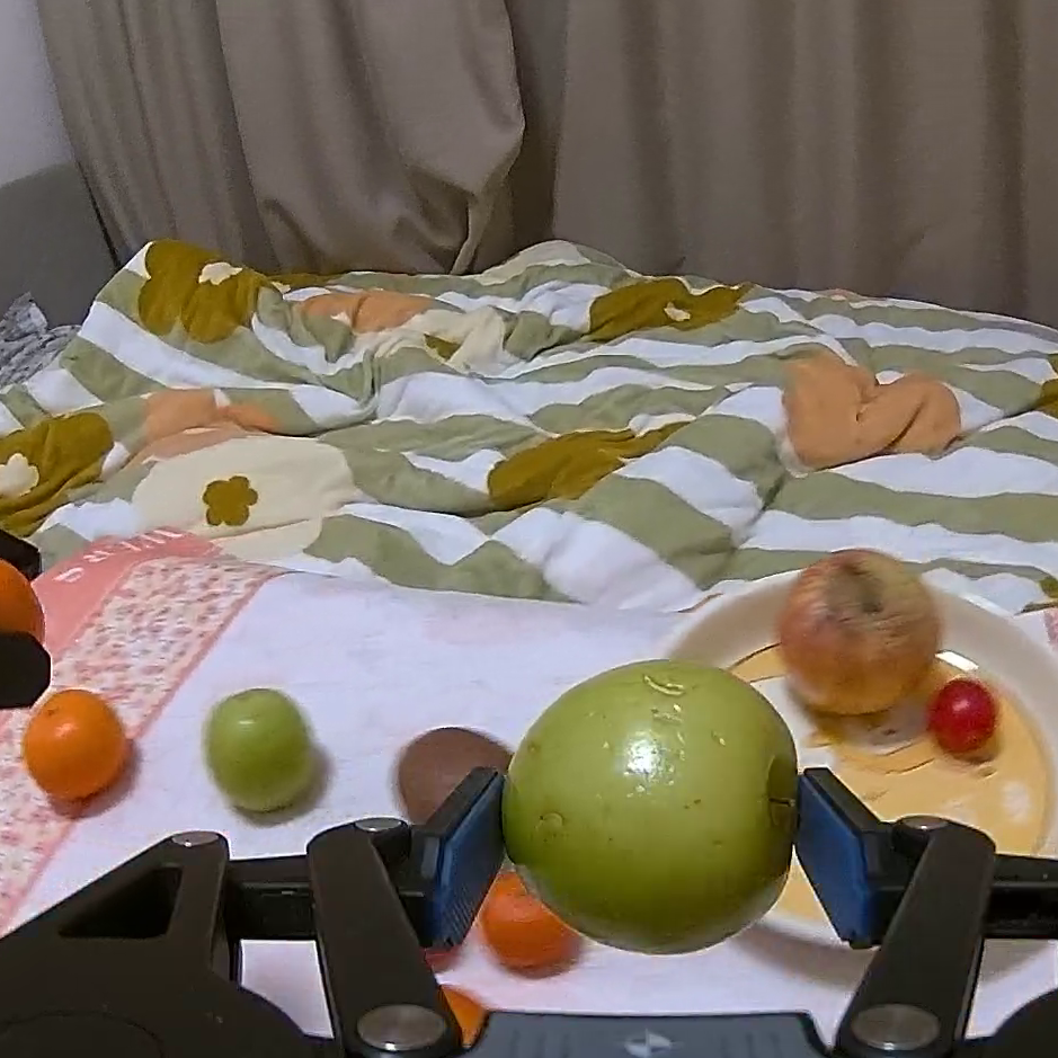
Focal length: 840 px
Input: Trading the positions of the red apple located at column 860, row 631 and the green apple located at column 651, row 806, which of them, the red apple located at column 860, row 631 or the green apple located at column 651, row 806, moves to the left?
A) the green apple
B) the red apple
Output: B) the red apple
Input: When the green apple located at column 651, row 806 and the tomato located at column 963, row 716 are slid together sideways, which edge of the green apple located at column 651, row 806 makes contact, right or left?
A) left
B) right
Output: B) right
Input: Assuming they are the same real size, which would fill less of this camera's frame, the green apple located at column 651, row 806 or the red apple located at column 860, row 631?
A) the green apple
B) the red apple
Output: B) the red apple
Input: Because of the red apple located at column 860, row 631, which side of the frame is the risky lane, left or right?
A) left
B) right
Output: B) right
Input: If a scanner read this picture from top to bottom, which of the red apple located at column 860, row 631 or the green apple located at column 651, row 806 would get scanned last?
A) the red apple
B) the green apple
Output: B) the green apple
